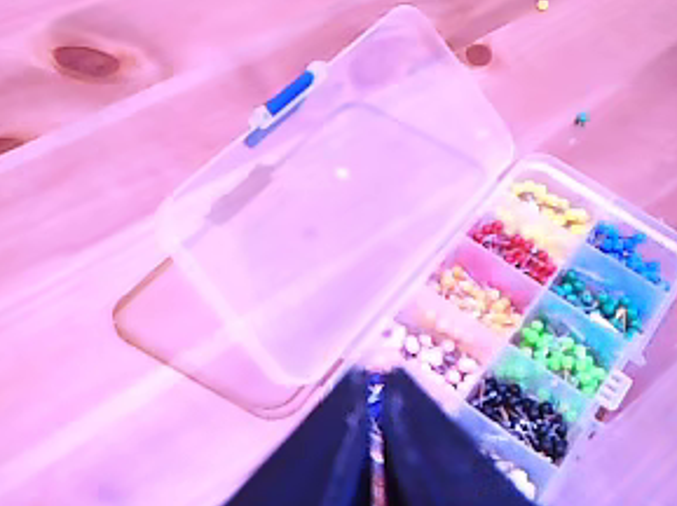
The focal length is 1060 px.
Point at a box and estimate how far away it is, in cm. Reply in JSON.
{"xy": [373, 181], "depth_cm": 36.3}
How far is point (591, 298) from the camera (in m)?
0.337
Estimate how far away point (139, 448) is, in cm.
28.6
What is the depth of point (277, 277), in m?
0.330
